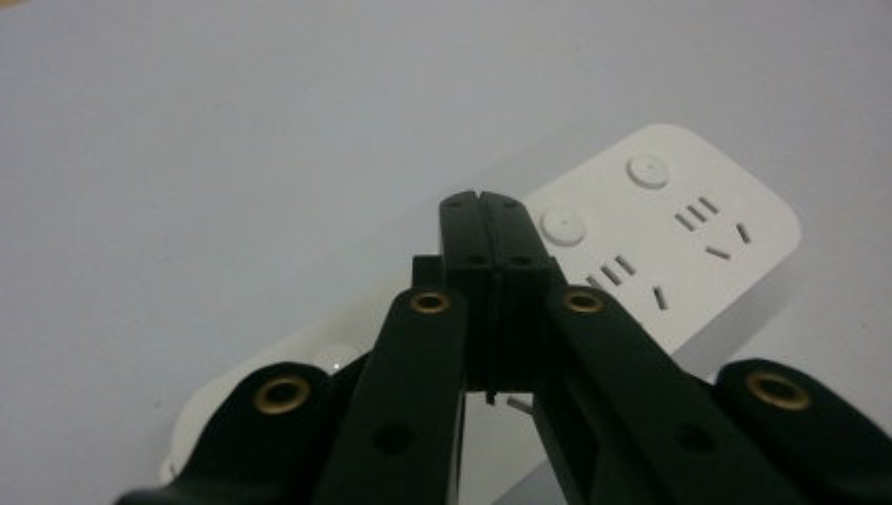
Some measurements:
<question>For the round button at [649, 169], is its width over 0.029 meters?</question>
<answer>no</answer>
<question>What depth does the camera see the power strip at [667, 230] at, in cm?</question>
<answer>It's roughly 15.5 centimeters from the lens.</answer>
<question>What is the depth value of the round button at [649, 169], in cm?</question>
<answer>Around 16.5 centimeters.</answer>
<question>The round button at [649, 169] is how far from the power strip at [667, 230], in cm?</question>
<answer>2.5 centimeters</answer>
